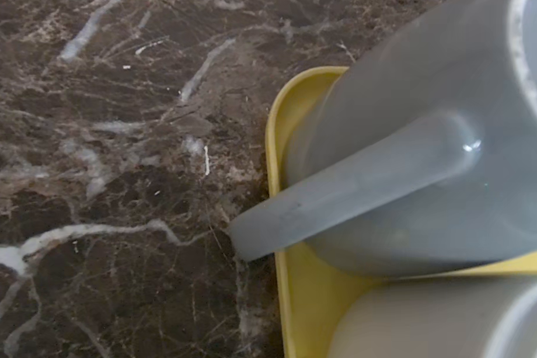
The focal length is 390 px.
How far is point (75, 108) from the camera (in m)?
0.166
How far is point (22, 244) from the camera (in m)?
0.149
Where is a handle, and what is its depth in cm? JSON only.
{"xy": [430, 149], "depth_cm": 9.0}
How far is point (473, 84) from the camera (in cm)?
8.5
